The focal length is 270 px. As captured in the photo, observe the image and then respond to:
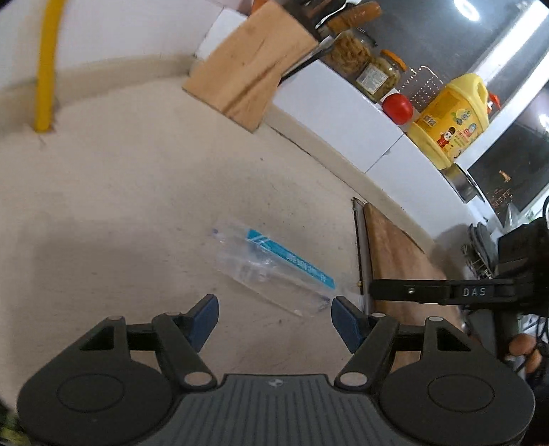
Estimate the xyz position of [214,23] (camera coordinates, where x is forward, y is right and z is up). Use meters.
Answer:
(0.408, -0.118, 0.397)

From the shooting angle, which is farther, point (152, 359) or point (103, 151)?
point (103, 151)

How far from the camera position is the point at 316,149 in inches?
20.04

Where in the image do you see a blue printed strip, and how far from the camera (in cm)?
(292, 260), 25.7 cm

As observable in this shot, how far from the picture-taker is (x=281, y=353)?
0.19m

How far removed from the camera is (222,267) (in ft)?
0.69

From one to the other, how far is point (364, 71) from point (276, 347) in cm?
51.2

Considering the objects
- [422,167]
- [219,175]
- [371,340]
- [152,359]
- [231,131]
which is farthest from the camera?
[422,167]

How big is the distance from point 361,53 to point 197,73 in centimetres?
31.0

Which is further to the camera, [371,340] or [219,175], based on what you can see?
[219,175]

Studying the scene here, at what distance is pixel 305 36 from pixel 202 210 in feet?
0.98

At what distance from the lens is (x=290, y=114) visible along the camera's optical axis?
0.49m

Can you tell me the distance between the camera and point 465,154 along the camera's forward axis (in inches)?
21.12

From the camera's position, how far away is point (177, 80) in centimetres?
41.4

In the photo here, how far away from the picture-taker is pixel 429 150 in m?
0.47

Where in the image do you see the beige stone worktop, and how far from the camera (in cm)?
(131, 191), 20.4 cm

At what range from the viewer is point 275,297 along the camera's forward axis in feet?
0.73

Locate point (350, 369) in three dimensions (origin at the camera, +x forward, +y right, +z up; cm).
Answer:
(6.2, 2.0, -3.9)
